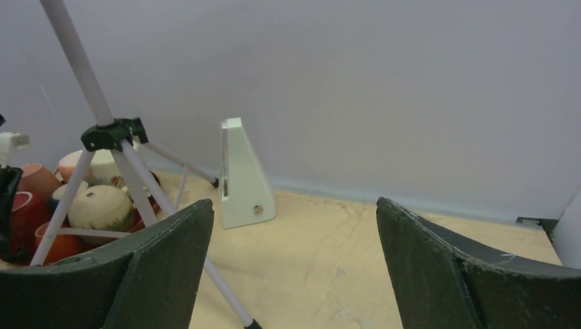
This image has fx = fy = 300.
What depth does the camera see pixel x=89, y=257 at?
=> Maybe 7.6 centimeters.
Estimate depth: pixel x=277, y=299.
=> About 44.2 centimeters.
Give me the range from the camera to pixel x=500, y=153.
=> Roughly 51.2 centimeters.
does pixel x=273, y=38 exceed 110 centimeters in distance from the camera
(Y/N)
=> N
